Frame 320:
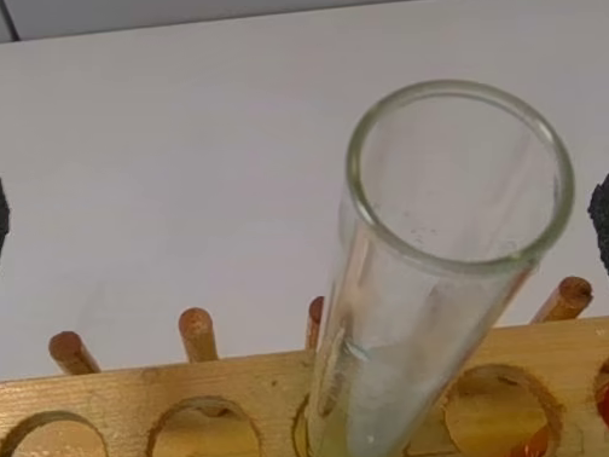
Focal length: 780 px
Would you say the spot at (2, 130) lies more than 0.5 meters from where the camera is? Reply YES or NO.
NO.
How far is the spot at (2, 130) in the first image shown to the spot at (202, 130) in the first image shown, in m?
0.082 meters.
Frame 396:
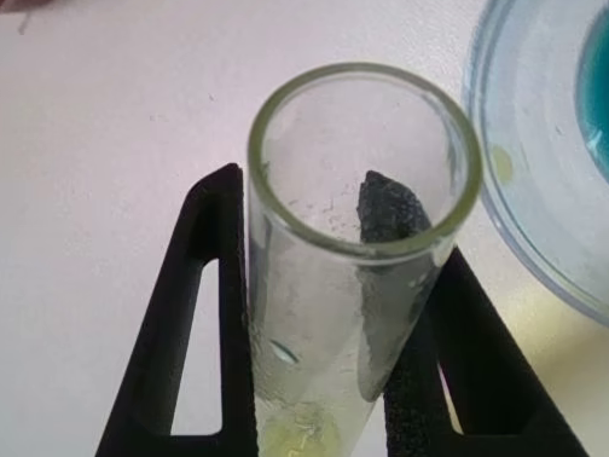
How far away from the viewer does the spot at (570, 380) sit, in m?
0.207 meters.
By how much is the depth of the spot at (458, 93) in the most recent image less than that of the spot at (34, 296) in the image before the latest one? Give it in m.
0.065 meters.
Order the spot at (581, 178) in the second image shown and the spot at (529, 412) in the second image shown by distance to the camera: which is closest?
The spot at (529, 412) in the second image shown.
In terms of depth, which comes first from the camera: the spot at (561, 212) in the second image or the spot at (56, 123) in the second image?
The spot at (561, 212) in the second image.
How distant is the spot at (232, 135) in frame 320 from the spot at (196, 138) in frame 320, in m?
0.015 meters.
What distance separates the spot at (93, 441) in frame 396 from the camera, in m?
0.329 meters.
